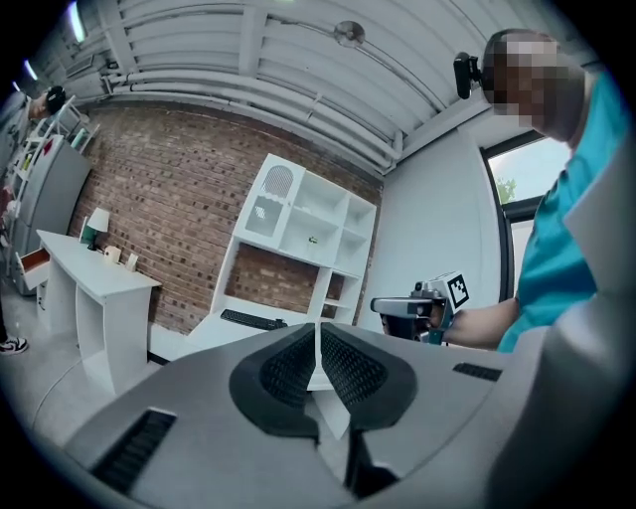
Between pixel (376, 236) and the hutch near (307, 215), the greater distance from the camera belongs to pixel (376, 236).
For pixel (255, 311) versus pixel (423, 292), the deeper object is pixel (255, 311).
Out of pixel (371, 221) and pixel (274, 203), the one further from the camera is pixel (371, 221).
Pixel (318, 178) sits 1099 mm from the camera.
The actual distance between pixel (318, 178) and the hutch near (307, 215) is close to 319 mm.
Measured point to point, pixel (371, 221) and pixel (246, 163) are 1252 mm apart.
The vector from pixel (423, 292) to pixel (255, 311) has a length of 1155 mm.
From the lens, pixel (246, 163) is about 1187 mm away.
